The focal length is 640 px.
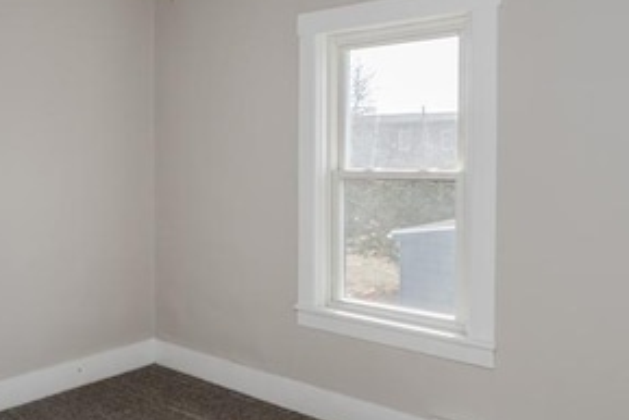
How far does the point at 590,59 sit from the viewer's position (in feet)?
8.86

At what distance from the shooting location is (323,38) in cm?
343

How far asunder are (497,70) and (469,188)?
0.53 metres

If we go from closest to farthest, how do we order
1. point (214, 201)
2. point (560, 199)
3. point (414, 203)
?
point (560, 199) < point (414, 203) < point (214, 201)

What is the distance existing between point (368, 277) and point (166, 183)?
5.03ft

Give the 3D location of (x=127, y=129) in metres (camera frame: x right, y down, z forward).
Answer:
(-1.23, -0.53, 4.06)

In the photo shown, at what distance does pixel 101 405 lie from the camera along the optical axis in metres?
3.57

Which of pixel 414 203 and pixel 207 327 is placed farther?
pixel 207 327

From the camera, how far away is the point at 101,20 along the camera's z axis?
3.82 metres

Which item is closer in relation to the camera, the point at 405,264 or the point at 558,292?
the point at 558,292

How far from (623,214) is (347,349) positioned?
1464mm

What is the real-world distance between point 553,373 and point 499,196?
753 mm

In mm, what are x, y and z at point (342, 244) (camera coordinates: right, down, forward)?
(135, 179, 3572)

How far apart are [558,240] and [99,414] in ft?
8.05

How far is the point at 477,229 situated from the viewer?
9.80ft

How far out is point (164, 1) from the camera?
13.4ft

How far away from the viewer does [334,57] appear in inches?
137

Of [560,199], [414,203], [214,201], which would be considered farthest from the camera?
[214,201]

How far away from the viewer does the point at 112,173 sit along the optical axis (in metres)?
3.98

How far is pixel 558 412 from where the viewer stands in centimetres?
288

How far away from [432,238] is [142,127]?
2.05 m

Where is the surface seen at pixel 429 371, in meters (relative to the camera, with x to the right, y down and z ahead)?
(0.52, 0.75, 3.19)

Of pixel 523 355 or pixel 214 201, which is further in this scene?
pixel 214 201
